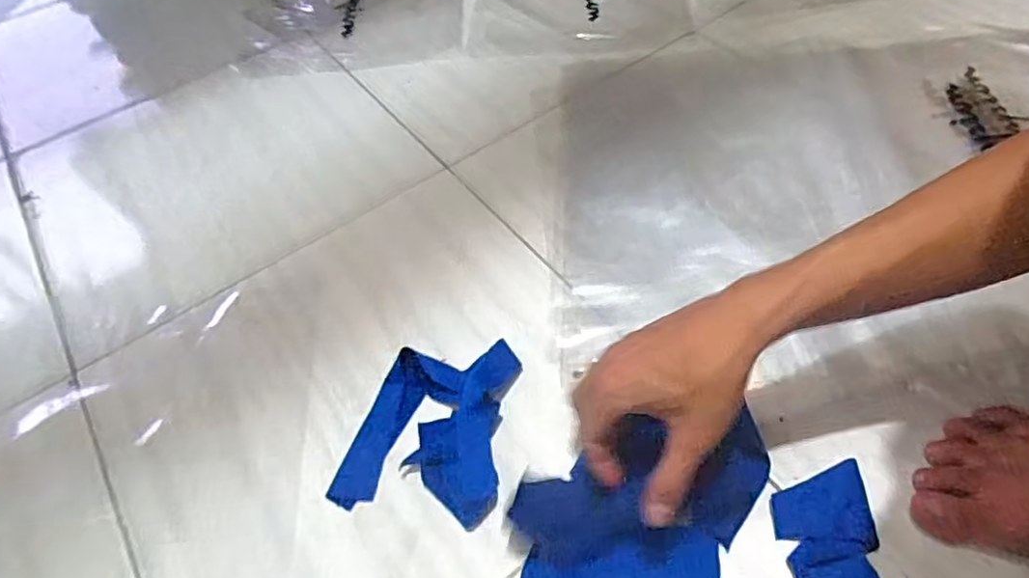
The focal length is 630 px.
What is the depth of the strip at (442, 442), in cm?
50.4
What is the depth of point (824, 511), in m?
0.45
